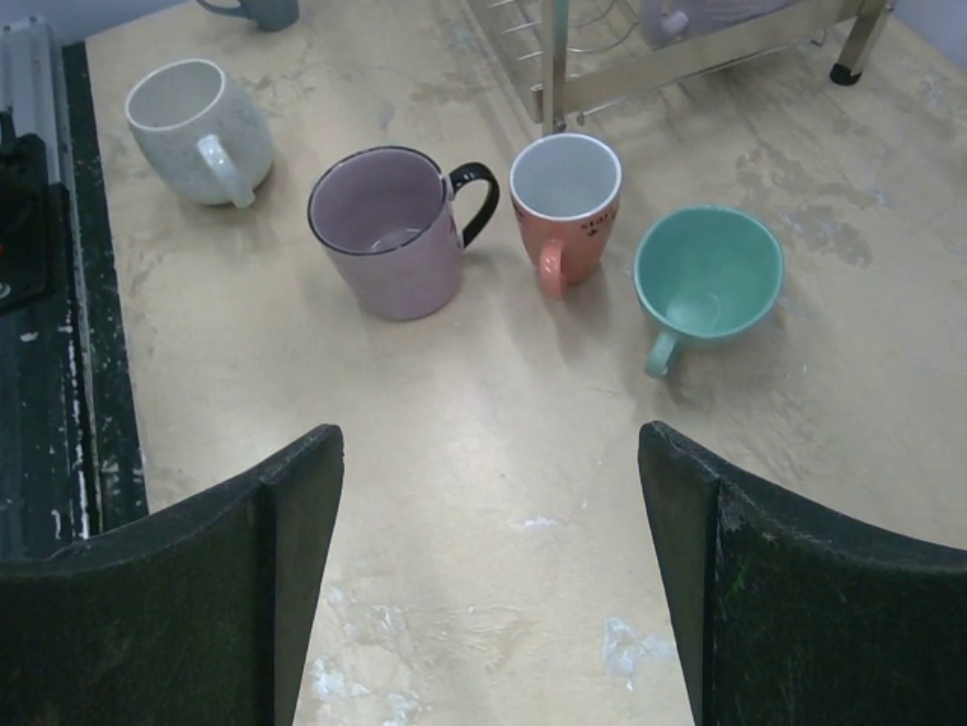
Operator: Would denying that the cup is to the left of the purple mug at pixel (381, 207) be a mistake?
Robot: No.
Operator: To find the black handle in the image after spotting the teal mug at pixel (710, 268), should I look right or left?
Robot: Left.
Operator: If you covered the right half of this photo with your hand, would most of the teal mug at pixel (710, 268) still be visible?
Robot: No.
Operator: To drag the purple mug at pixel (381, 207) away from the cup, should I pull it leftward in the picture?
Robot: Yes.
